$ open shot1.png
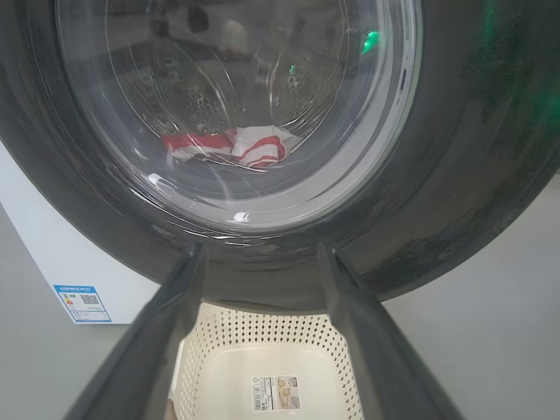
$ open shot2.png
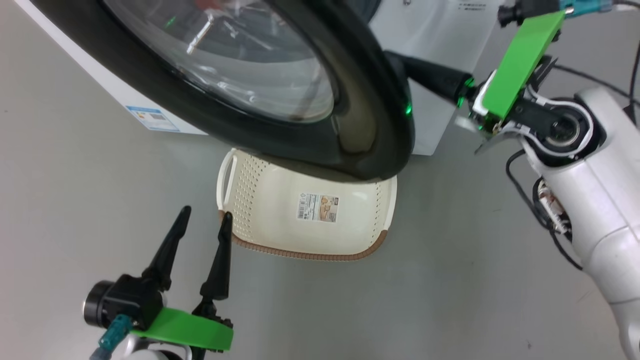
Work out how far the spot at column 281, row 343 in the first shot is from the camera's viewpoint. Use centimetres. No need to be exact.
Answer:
52 cm
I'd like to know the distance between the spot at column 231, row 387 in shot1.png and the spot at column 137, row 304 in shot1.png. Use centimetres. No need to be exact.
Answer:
22 cm
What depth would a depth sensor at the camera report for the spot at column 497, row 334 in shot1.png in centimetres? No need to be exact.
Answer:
61 cm
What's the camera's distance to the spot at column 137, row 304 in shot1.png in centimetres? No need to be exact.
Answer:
47 cm
